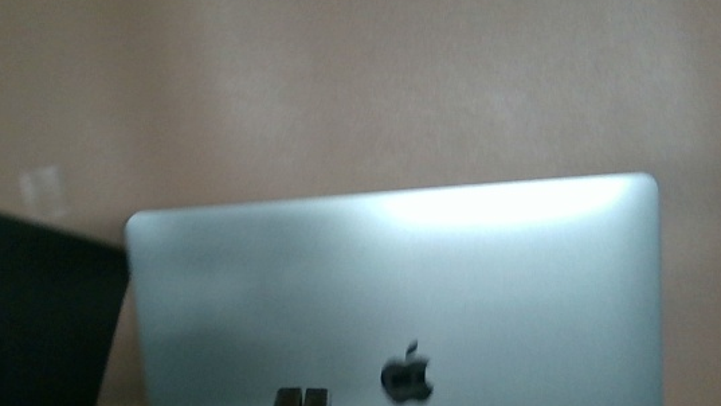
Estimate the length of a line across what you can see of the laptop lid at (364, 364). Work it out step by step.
True span ~ 30.2 cm
Edges: (146, 380), (659, 343)
Span in pixels = sqrt((659 - 146)**2 + (380 - 343)**2) = 514 px
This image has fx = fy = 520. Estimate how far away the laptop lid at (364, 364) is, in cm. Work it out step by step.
Distance from the camera = focal length * true span / span in pixels = 520 * 30.2 / 514 = 30.6 cm
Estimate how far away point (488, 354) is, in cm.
30.3
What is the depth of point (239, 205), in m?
0.294
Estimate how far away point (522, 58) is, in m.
0.294
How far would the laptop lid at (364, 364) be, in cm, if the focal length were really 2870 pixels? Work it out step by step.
Distance from the camera = focal length * true span / span in pixels = 2870 * 30.2 / 514 = 168.6 cm
